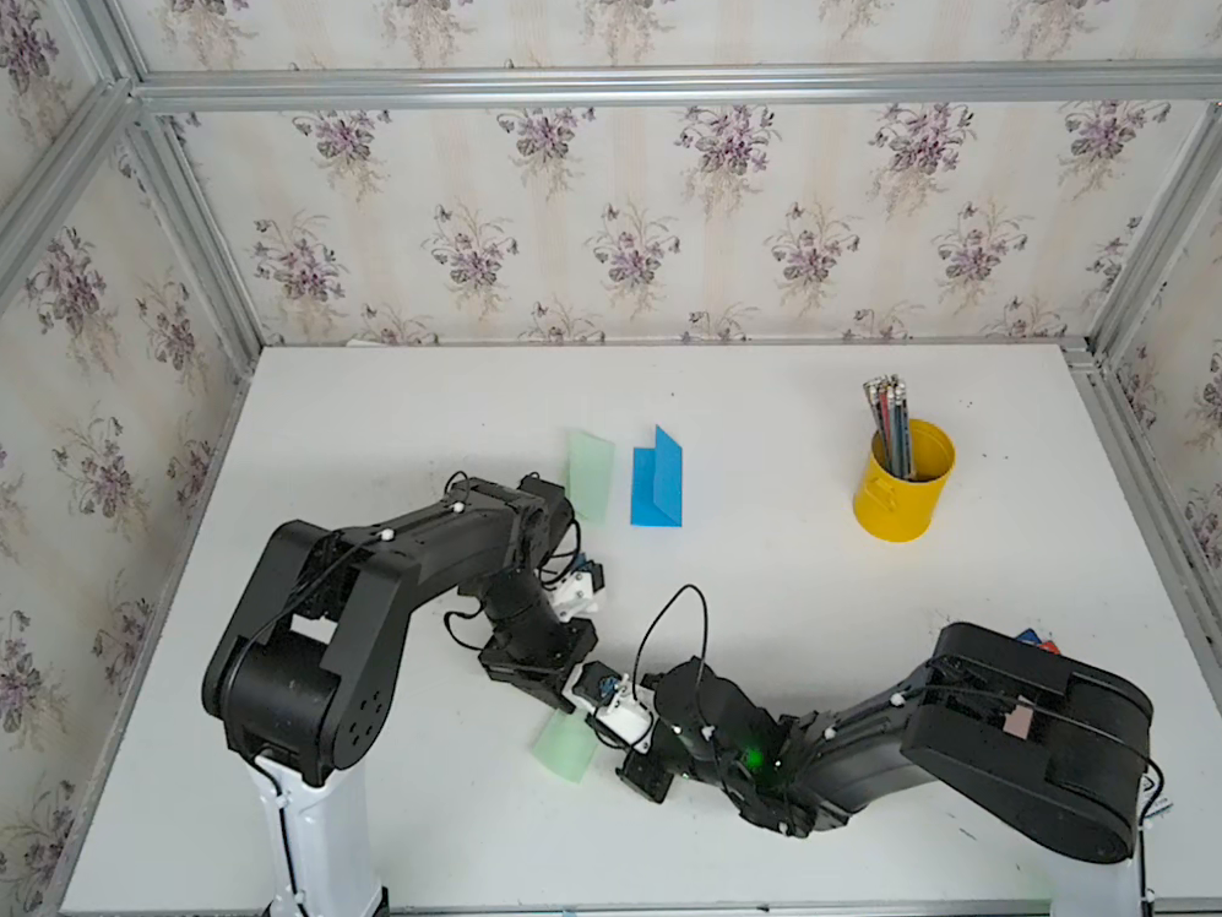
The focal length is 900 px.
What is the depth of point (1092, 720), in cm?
50.5
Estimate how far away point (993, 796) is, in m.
0.492
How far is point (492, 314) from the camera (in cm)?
123.7
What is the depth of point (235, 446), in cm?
111.8
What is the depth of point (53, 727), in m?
0.856
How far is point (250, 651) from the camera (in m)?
0.523
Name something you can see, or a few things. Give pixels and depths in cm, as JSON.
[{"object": "blue square paper", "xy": [656, 486], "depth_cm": 103.2}, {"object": "yellow metal pencil bucket", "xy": [886, 505], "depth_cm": 97.0}]
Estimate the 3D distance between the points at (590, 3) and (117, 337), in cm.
62.2
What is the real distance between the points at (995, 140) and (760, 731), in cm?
74.2
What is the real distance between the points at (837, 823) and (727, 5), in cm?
78.9
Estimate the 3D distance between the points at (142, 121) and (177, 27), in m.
0.106
